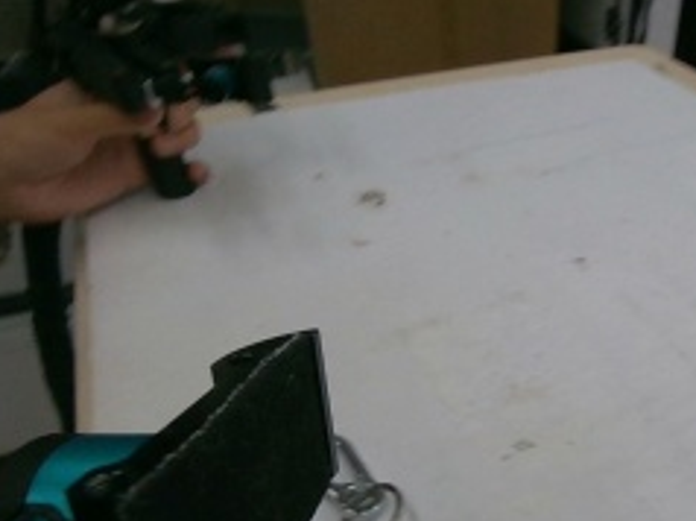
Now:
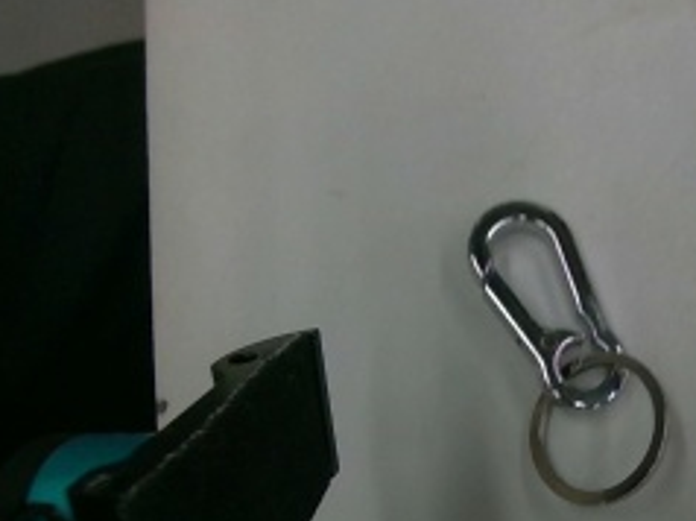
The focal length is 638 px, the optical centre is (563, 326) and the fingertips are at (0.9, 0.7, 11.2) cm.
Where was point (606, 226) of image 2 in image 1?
[368, 438]
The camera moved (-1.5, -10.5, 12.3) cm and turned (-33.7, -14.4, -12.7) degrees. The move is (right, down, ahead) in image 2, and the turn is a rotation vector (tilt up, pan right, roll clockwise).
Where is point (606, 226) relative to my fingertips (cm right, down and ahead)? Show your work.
In image 1: (368, 438)
Lens distortion: small
Corrected for the turn = (368, 438) rotated by (33.7, 14.4, 12.7) degrees = (551, 19)
Shift in y = 19 - 226 = -207 px
Pixels from centre = 19 - 326 = -307 px
Depth = (focal length · move down - pixels from centre · move ahead) / shift = (638 · (-10.5) - (-307) · 12.3) / (-207) = (-6699 - (-3776.1)) / (-207) = -2922.9 / (-207) = 14.1 cm
Right of the camera = (x - centre x) · depth / focal length = (606 - 563) · 14.1 / 638 = 1.0 cm
Down from the camera = (y - centre y) · depth / focal length = (226 - 326) · 14.1 / 638 = -2.2 cm
Offset = (right, down, depth) - fingertips = (1.0, -2.2, 14.1) - (0.9, 0.7, 11.2) = (0.1, -2.9, 2.9) cm
Is that point where the fingertips would close? no
